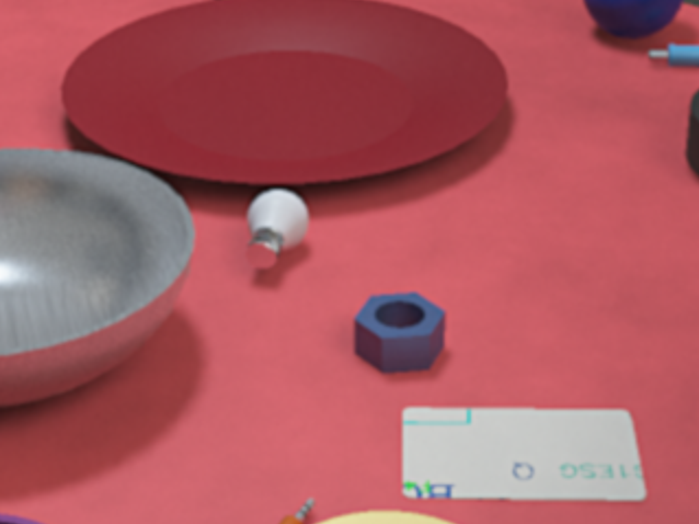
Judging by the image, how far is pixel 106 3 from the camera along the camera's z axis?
103.1 cm

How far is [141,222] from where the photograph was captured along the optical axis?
74.8 cm

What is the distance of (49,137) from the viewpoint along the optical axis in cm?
88.4

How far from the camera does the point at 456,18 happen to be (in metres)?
1.010

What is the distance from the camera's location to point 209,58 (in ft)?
3.124

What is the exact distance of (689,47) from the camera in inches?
37.27

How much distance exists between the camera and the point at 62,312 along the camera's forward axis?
2.420ft

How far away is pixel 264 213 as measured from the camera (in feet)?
2.528

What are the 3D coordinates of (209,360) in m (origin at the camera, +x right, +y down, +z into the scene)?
(-0.056, 0.039, 0.714)

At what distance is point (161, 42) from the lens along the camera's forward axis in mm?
953
